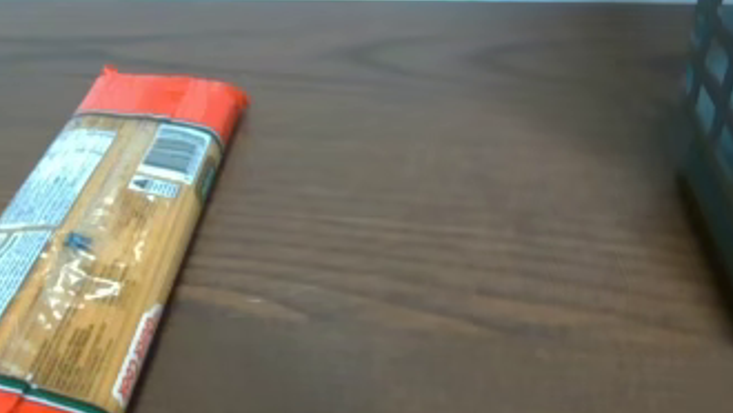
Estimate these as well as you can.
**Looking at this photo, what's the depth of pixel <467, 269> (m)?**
It's roughly 0.330 m from the lens.

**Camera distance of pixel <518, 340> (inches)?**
That's 11.7 in.

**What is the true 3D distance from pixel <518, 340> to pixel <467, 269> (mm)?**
Best guess: 45 mm.

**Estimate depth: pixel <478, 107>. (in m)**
I'd estimate 0.449 m.

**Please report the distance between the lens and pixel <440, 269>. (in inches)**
Maybe 13.0 in.

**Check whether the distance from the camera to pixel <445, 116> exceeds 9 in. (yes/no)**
yes

